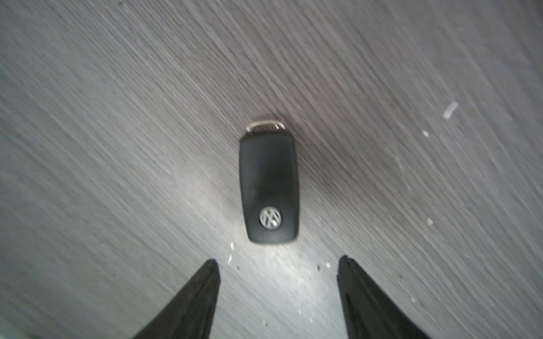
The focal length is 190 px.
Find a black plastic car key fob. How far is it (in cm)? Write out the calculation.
Position in the image: (268, 167)
Endpoints: (240, 184), (298, 179)
Size in pixels = √((298 - 240)² + (184 - 179)²) = 58 px
True size ≈ 3.2 cm
Depth = focal length · true size / size in pixels = 190 · 3.2 / 58 = 10.5 cm
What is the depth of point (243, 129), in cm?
11.4
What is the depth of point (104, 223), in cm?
12.7
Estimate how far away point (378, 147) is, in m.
0.115
